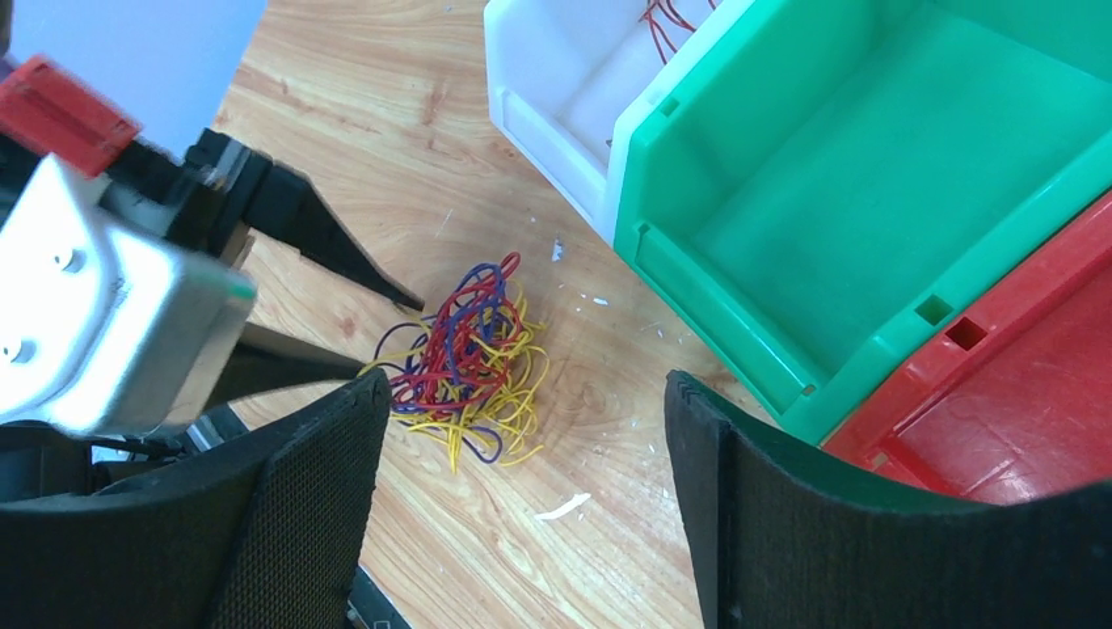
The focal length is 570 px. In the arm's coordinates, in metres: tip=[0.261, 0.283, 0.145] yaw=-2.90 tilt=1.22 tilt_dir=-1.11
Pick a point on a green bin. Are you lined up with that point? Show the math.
Green bin: pixel (839, 197)
Where the gripper would land if lowered straight down: (687, 427)
Gap right in the picture ≈ 0.077 m
Gap up in the picture ≈ 0.094 m
Picture right, in the arm's axes = (cos(yaw), sin(yaw)) = (cos(-2.90), sin(-2.90)) = (-0.971, -0.239)
Picture up, in the arm's axes = (-sin(yaw), cos(yaw)) = (0.239, -0.971)
Move = gap right × picture right + gap up × picture up = 0.077 × (-0.971, -0.239) + 0.094 × (0.239, -0.971) = (-0.052, -0.110) m
Target = tip + move = (0.261, 0.283) + (-0.052, -0.110) = (0.209, 0.173) m
Distance to move = √((-0.052)² + (-0.110)²) = 0.122 m
Lined up (within 0.02 m)? 0.122 ≥ 0.02, so no
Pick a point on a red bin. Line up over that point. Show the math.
Red bin: pixel (1023, 393)
Where the gripper would land if lowered straight down: (687, 427)
Gap right in the picture ≈ 0.123 m
Gap up in the picture ≈ 0.006 m
Picture right, in the arm's axes = (cos(yaw), sin(yaw)) = (cos(-2.90), sin(-2.90)) = (-0.971, -0.239)
Picture up, in the arm's axes = (-sin(yaw), cos(yaw)) = (0.239, -0.971)
Move = gap right × picture right + gap up × picture up = 0.123 × (-0.971, -0.239) + 0.006 × (0.239, -0.971) = (-0.118, -0.035) m
Target = tip + move = (0.261, 0.283) + (-0.118, -0.035) = (0.143, 0.248) m
Distance to move = √((-0.118)² + (-0.035)²) = 0.123 m
Lined up before moving (within 0.02 m)? 0.123 ≥ 0.02, so no
